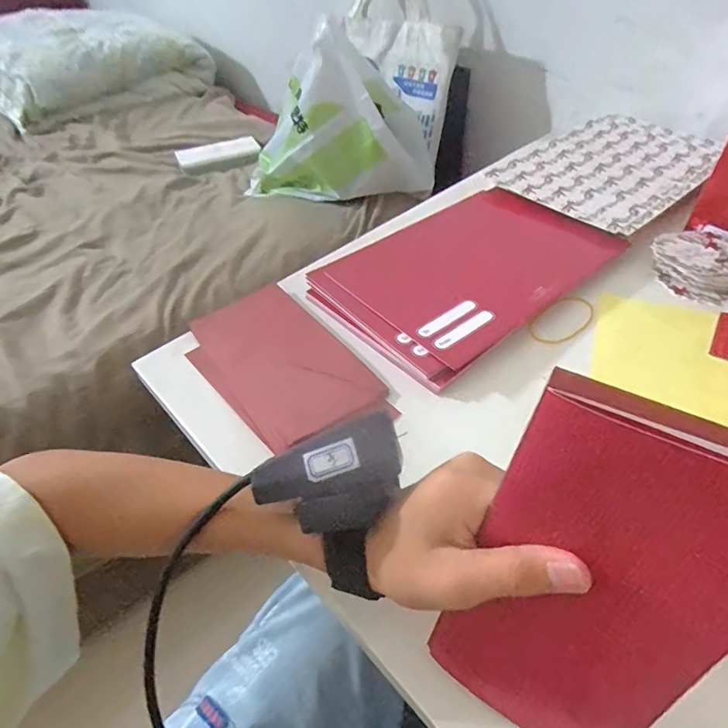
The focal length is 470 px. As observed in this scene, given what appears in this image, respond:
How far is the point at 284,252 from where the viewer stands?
734mm

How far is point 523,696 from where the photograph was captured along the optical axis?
0.220 m

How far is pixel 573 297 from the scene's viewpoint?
44.1 centimetres

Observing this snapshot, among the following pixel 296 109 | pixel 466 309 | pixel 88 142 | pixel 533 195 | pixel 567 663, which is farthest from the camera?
pixel 88 142

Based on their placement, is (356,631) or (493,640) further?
(356,631)

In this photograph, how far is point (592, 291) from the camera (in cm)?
44.9

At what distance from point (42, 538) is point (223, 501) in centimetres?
9.4

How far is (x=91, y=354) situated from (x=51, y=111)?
85.7 centimetres

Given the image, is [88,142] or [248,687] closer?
[248,687]

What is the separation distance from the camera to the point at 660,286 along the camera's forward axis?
451 millimetres

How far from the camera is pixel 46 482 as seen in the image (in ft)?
0.827

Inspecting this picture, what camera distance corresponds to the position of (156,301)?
64.8cm

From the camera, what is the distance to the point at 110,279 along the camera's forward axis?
2.415 ft

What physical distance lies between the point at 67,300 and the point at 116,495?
536 mm

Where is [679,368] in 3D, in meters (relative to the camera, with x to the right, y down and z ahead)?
(0.256, 0.003, 0.381)

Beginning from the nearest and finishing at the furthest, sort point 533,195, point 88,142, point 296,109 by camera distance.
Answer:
1. point 533,195
2. point 296,109
3. point 88,142

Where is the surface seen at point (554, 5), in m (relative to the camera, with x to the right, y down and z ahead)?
(0.301, -0.564, 0.740)

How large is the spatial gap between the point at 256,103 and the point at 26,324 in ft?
3.670

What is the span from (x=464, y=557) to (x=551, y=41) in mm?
860

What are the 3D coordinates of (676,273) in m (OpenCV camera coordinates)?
(0.300, -0.087, 0.451)

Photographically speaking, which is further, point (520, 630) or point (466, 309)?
point (466, 309)

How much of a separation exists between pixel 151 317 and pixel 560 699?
59.8 centimetres

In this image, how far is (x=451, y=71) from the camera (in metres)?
0.768
